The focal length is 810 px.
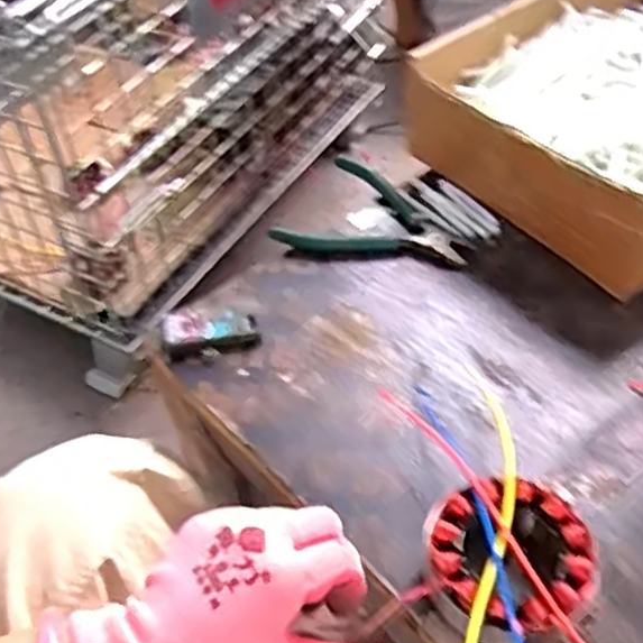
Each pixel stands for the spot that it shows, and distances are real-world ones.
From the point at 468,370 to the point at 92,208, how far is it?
700 mm

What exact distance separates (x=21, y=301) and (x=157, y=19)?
48.4 centimetres

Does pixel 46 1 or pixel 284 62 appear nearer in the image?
pixel 46 1

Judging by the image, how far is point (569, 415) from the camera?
0.519 meters

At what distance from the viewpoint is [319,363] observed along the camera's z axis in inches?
21.82

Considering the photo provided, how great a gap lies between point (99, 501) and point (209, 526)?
0.097 meters

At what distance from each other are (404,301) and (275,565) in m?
0.264

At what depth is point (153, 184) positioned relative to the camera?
3.702 feet

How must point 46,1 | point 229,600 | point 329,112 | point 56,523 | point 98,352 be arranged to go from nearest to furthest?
point 229,600, point 56,523, point 46,1, point 98,352, point 329,112

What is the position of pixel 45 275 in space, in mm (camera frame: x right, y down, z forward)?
(-431, -71, 1268)

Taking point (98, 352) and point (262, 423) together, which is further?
point (98, 352)

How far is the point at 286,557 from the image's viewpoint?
0.375m

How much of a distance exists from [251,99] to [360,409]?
82.5 centimetres

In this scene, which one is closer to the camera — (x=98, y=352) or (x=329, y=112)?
(x=98, y=352)

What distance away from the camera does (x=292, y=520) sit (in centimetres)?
39.5

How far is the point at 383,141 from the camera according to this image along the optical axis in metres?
1.666

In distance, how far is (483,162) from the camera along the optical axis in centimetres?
63.1

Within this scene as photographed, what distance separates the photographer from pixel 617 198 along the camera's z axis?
54.5cm

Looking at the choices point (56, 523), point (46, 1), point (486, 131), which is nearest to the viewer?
point (56, 523)

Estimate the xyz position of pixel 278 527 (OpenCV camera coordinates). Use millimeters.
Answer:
(-21, 99, 388)

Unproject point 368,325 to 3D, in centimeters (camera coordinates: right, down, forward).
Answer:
(3.3, 0.4, 57.3)

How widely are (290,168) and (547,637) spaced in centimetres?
110.1

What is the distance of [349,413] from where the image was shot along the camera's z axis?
20.78 inches
